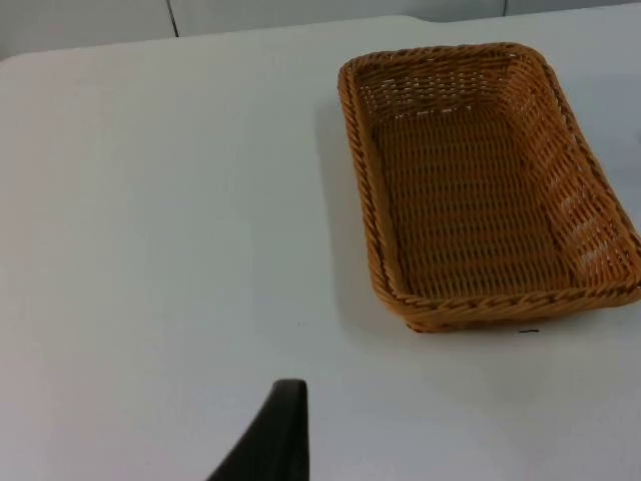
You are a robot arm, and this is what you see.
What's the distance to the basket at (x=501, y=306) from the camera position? 39.9 cm
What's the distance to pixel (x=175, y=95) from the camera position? 65.8 cm
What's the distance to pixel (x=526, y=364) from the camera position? 43.8 cm
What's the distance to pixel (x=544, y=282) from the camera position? 47.0 cm
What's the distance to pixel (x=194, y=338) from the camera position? 46.4 cm
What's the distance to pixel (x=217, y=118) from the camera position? 63.0 cm
